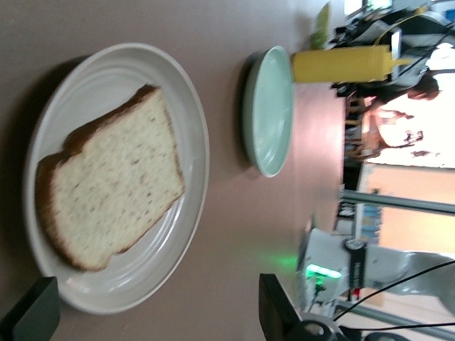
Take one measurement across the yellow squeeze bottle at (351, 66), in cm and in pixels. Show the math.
True size ≈ 6.4 cm
Opposite edges: (350, 47), (353, 82)
Size in pixels = √((353 - 350)² + (82 - 47)²) = 35 px
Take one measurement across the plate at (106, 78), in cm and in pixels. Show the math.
True size ≈ 18.7 cm
Opposite edges: (116, 45), (116, 312)
Size in pixels = 312 - 45 = 267 px
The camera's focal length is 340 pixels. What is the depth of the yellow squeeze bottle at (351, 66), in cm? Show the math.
Depth = focal length · true size / size in pixels = 340 · 6.4 / 35 = 62.2 cm
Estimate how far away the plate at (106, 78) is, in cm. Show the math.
Depth = focal length · true size / size in pixels = 340 · 18.7 / 267 = 23.8 cm
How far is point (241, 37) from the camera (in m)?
0.46
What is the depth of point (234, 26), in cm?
44.0
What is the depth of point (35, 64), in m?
0.20
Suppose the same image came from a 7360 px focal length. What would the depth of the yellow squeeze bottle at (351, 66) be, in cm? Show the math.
Depth = focal length · true size / size in pixels = 7360 · 6.4 / 35 = 1345.8 cm
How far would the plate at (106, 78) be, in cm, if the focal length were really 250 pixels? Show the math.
Depth = focal length · true size / size in pixels = 250 · 18.7 / 267 = 17.5 cm
